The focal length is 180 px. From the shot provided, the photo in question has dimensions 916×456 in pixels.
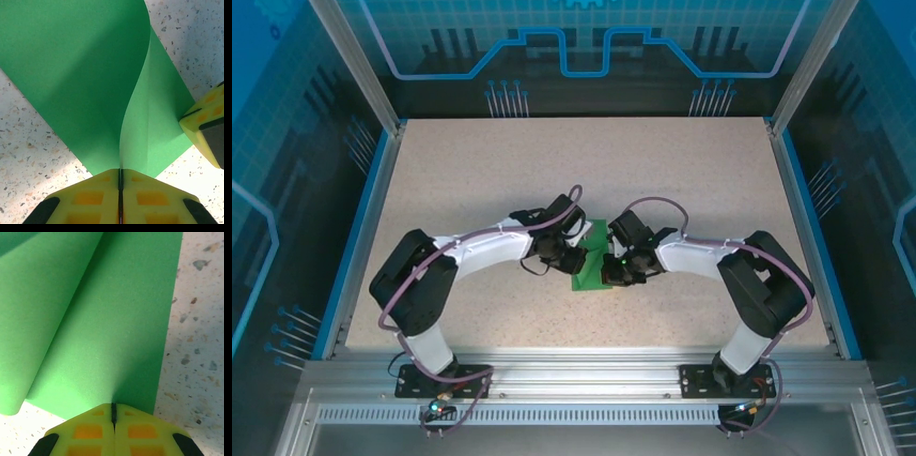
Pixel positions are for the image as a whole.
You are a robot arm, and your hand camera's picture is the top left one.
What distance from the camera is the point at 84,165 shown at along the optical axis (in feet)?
0.431

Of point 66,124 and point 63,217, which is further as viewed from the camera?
point 66,124

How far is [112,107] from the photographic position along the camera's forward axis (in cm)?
12.9

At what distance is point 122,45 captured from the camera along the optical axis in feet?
0.410

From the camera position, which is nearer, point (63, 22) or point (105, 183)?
point (105, 183)

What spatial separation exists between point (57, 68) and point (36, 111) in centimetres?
3.1

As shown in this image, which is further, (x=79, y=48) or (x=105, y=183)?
(x=79, y=48)

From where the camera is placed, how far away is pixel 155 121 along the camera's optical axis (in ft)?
0.452

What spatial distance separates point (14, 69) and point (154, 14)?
0.102m

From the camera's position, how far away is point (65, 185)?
0.130 m

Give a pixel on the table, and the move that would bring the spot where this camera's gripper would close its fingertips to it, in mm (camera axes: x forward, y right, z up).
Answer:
(11, 112), offset (23, -68, 34)

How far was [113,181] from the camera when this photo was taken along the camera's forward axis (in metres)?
0.075

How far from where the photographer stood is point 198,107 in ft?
0.425

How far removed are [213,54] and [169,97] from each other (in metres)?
0.053

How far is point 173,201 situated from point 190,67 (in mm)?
111

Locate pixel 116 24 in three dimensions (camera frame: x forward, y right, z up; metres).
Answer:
(0.123, 0.003, 0.060)

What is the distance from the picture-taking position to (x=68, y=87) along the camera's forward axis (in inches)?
4.76

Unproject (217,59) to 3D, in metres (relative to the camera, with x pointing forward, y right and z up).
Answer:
(0.145, 0.087, 0.044)
